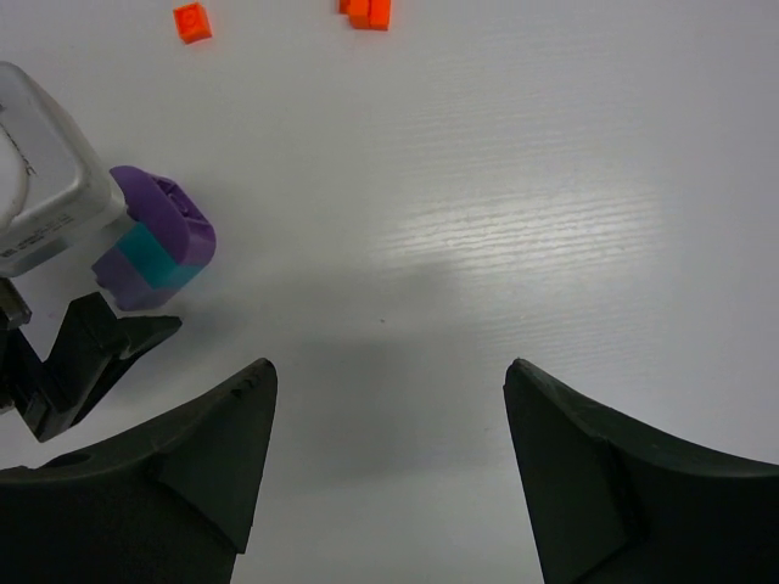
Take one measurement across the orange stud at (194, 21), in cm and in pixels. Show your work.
Real size ≈ 1.8 cm
Edges: (176, 27), (207, 18)
Size in the image = √((207 − 176)² + (27 − 18)²) = 32 px
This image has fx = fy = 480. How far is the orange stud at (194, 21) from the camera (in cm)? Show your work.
Depth = focal length × real size ÷ size in the image = 480 × 1.8 ÷ 32 = 27.0 cm
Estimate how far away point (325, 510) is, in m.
0.283
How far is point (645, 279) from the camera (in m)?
0.263
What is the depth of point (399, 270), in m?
0.272
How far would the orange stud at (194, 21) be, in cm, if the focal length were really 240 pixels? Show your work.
Depth = focal length × real size ÷ size in the image = 240 × 1.8 ÷ 32 = 13.5 cm
